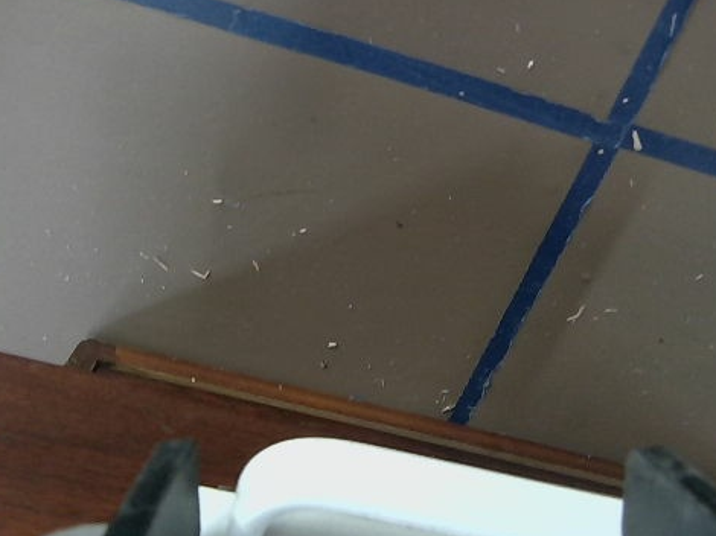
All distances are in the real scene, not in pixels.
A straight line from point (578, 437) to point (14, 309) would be 27.1 cm long.
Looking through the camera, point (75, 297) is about 31.8 cm away.
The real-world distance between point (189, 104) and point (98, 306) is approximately 11.0 cm.
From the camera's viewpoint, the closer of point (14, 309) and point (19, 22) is point (19, 22).
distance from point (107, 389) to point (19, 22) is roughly 13.6 cm
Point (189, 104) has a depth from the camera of 26.5 cm.
